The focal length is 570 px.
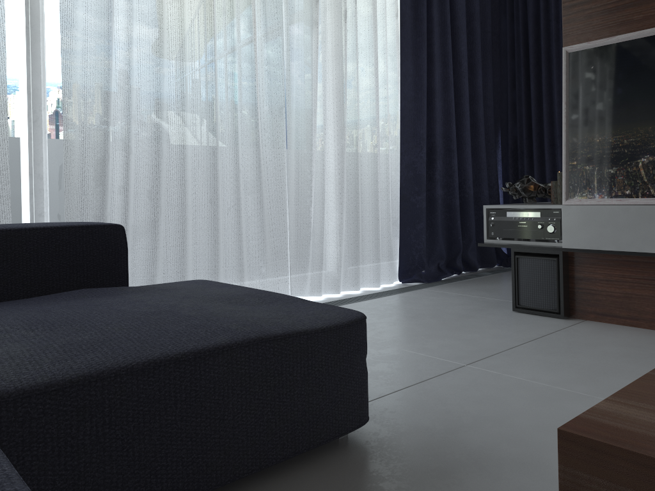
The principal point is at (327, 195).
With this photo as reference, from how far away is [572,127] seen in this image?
2476 mm

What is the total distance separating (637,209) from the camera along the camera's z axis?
226 cm

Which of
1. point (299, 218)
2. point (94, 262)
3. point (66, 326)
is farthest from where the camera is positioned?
point (299, 218)

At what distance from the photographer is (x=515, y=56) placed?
4217 mm

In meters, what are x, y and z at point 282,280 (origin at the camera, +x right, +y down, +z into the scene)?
(-0.24, 0.44, 2.95)

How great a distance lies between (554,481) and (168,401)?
761 millimetres

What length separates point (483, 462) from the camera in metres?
1.19

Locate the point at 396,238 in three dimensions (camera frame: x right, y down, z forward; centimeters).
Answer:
(44, 28, 360)

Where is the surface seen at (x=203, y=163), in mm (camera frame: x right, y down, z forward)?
(-581, -146, 2652)

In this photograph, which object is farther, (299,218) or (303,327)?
(299,218)

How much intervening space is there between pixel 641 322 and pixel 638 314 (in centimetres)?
3

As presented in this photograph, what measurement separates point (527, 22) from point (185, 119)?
284cm

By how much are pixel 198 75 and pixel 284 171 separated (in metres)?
0.66

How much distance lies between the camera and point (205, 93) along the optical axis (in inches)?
104

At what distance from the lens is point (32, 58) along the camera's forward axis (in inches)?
89.6

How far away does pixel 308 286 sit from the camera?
3072 mm

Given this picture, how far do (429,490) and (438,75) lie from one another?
123 inches

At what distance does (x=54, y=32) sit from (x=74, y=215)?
81 centimetres

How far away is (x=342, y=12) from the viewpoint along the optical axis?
10.6ft

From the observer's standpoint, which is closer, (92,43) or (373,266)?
(92,43)

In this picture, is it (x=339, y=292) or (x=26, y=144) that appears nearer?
(x=26, y=144)

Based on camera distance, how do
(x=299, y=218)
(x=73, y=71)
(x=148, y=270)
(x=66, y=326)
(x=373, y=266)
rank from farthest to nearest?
(x=373, y=266) → (x=299, y=218) → (x=148, y=270) → (x=73, y=71) → (x=66, y=326)

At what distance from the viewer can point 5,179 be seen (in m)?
2.14
